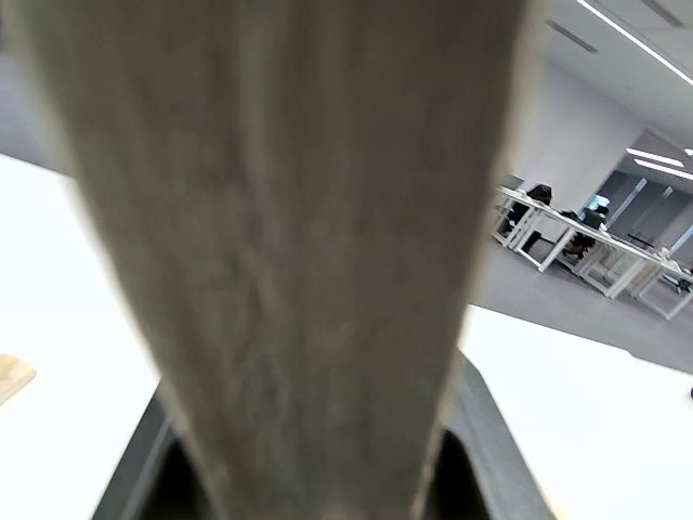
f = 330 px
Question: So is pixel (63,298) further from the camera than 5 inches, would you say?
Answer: Yes

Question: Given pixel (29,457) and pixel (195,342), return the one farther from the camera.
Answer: Pixel (29,457)

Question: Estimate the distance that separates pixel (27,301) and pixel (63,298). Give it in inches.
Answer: 1.0 inches

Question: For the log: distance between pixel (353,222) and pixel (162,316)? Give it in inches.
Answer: 1.1 inches

